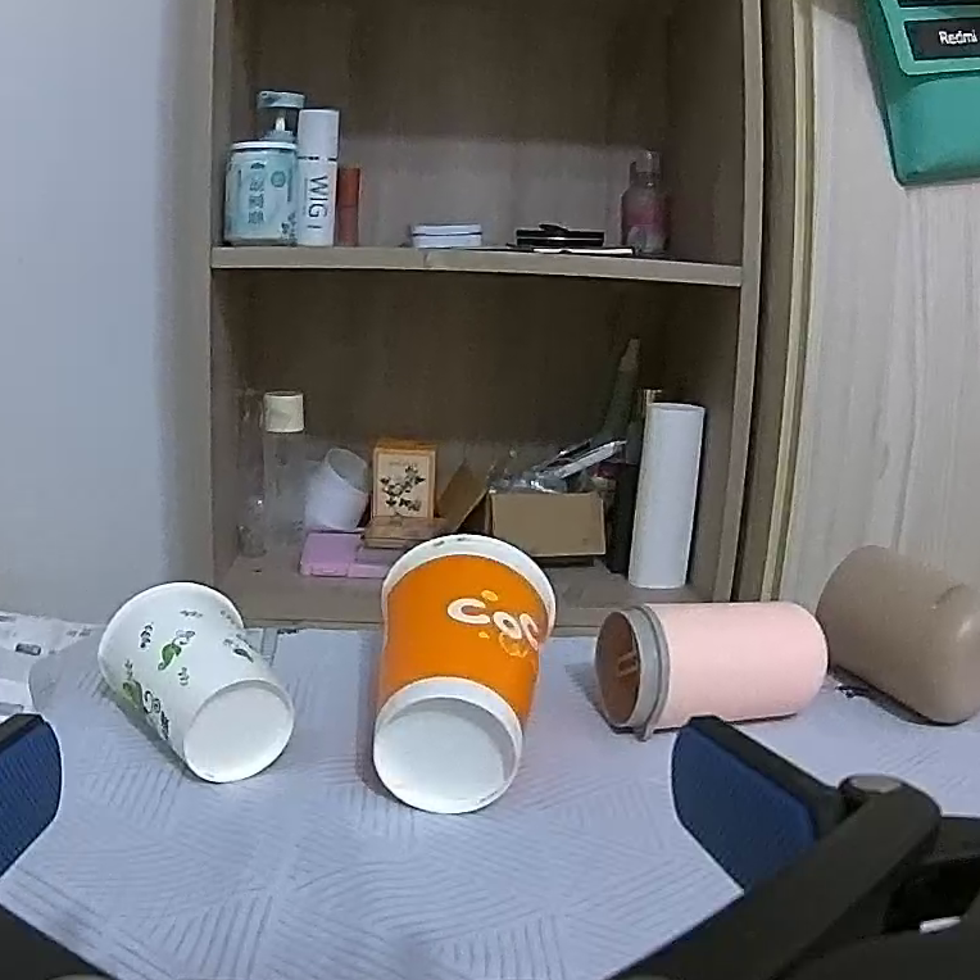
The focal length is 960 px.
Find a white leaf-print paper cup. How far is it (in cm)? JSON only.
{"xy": [194, 679], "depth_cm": 39.5}
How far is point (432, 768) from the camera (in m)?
0.383
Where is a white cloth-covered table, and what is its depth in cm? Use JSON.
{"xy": [344, 878], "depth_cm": 33.7}
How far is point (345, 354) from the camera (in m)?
1.075
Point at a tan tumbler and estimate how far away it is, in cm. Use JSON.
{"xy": [916, 644], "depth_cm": 44.2}
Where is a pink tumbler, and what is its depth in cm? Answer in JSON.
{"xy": [715, 663], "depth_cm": 43.4}
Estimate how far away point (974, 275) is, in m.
0.697
